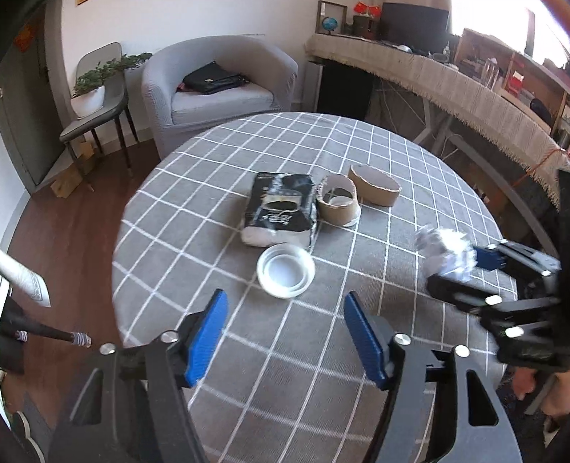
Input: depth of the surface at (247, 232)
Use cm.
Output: roughly 16.6 centimeters
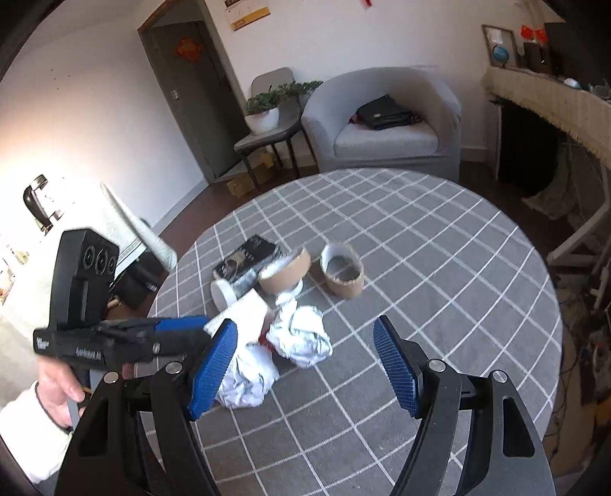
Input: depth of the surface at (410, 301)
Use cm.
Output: roughly 18.2 centimeters
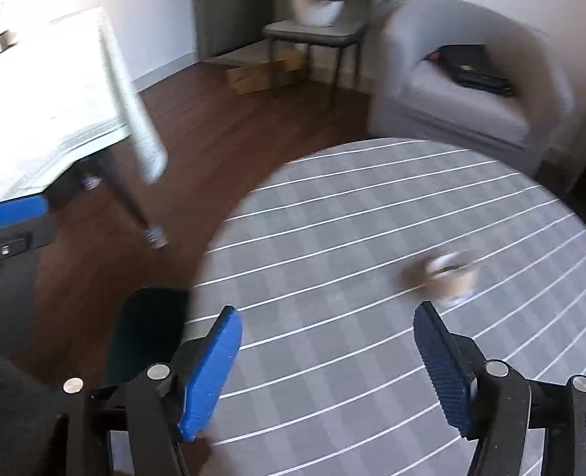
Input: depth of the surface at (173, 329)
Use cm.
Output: roughly 64.7 centimeters
